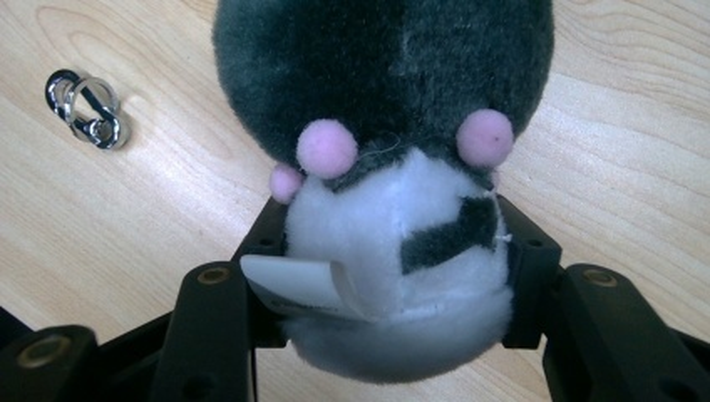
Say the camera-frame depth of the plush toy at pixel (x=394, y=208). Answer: 0.068 meters
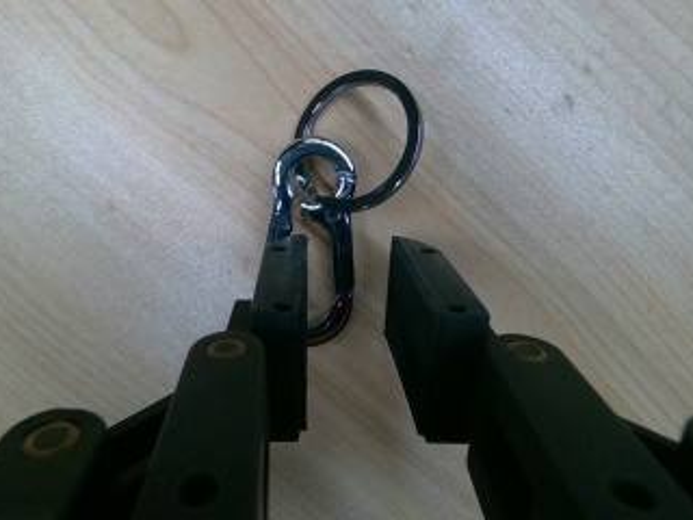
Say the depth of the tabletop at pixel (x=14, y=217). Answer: 0.106 meters
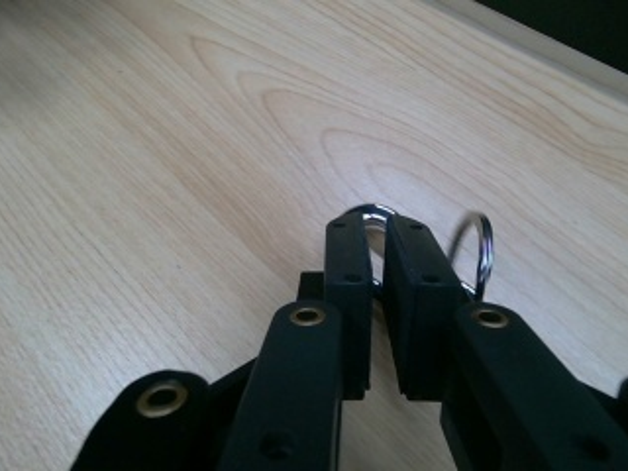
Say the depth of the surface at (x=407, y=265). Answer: 0.080 meters
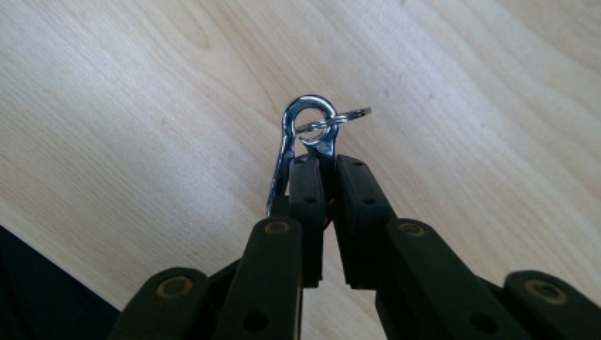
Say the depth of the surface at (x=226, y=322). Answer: 0.048 meters
